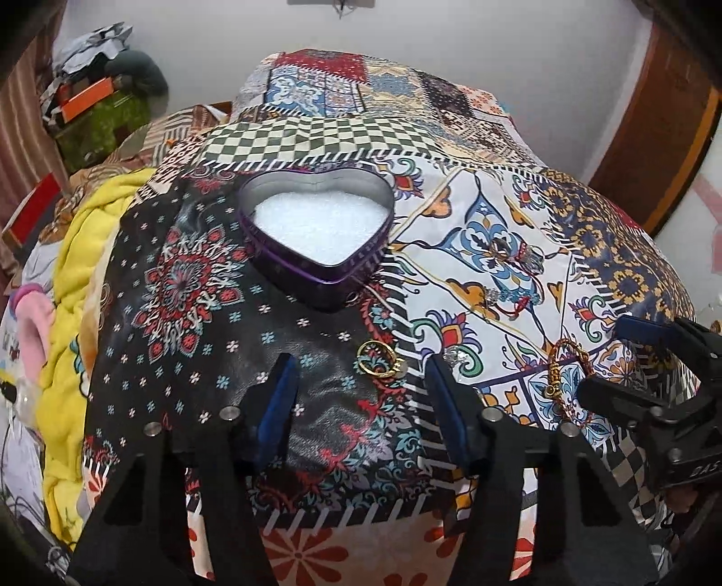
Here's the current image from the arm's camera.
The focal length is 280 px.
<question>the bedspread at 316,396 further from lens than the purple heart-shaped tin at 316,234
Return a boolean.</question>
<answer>False</answer>
